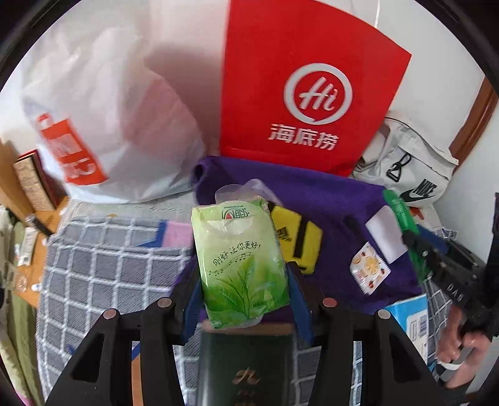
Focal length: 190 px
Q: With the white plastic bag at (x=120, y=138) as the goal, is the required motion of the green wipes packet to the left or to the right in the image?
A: Left.
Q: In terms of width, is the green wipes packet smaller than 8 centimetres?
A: Yes.
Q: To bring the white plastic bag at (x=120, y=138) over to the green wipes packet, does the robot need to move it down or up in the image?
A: Down.
